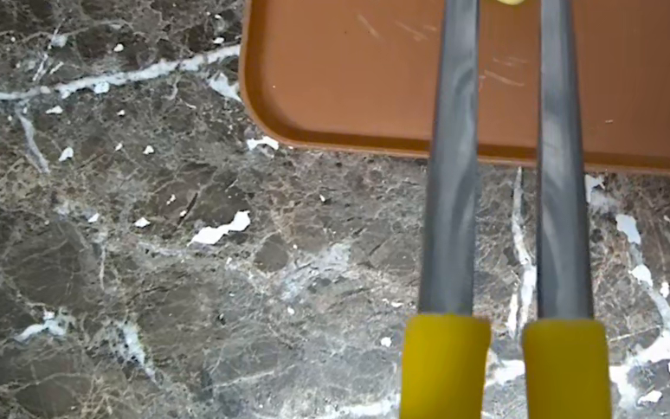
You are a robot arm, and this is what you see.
What distance separates the spot at pixel 186,250 from the spot at pixel 648,325? (in cm)
=> 22
Measure the straight-line distance from the spot at pixel 144,369 to the spot at pixel 407,21. (in cm)
=> 20
Of the spot at pixel 99,207 and the spot at pixel 648,325, which lies nearer to the camera?
=> spot at pixel 648,325
73 cm — is the spot at pixel 144,369 closer than that to the camera?
=> Yes.
From where this photo was taken, how far away is the spot at pixel 407,21? (in cm)
=> 27
